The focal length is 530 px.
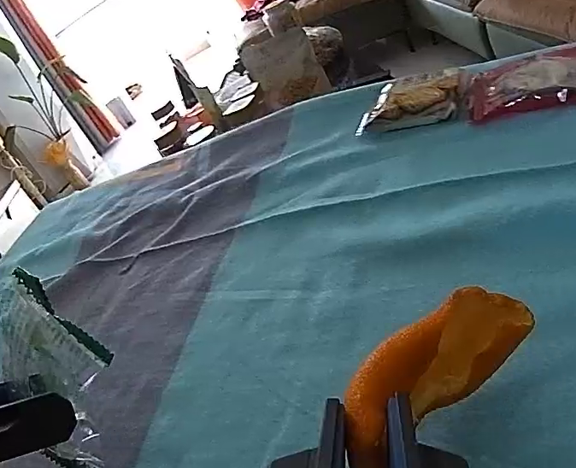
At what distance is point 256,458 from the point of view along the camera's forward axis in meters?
0.167

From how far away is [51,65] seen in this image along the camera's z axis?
11.063 ft

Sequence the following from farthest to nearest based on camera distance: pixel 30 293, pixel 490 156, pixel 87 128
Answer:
pixel 87 128 > pixel 490 156 > pixel 30 293

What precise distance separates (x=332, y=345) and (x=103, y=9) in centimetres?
427.2

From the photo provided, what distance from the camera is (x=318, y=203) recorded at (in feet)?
0.880

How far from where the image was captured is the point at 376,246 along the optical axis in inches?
8.66

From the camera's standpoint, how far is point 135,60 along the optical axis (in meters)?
4.014

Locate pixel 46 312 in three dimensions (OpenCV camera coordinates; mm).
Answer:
(-96, 29, 190)

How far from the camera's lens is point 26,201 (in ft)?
9.549

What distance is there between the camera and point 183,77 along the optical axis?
167.5 centimetres

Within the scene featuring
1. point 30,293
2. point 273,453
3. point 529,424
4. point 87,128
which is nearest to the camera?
point 529,424

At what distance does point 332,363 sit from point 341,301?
1.19 inches

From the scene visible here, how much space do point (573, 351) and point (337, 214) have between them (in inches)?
5.42

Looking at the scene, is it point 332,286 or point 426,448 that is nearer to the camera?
point 426,448

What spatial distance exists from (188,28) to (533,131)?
13.704 ft

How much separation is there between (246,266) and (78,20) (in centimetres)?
422.3

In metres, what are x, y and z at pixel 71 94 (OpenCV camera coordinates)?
(-1.580, -1.023, 3.488)

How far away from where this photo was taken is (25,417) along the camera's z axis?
158 mm

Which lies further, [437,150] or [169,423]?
[437,150]

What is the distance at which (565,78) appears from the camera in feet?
0.797

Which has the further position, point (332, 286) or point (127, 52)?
point (127, 52)

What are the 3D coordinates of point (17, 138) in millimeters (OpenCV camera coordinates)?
(-1828, -666, 3165)

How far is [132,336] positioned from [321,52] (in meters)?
1.169
